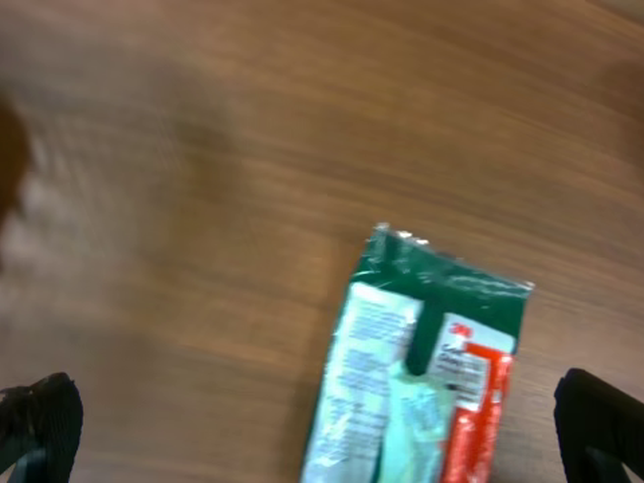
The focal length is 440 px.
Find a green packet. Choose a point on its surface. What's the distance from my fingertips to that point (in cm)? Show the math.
Where the fingertips would meet: pixel (324, 397), depth ≈ 9.5 cm
Green packet: pixel (385, 407), depth ≈ 28.9 cm
Ahead = object depth − fingertip depth = 28.9 − 9.5 = 19.4 cm
Right of the fingertips ≈ 3.9 cm
Down from the fingertips ≈ 7.5 cm
Distance = √(ahead² + right² + down²) = √(19.4² + 3.9² + 7.5²) = 21.2 cm
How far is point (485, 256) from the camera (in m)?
0.339
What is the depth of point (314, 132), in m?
0.324
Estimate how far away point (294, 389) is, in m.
0.295
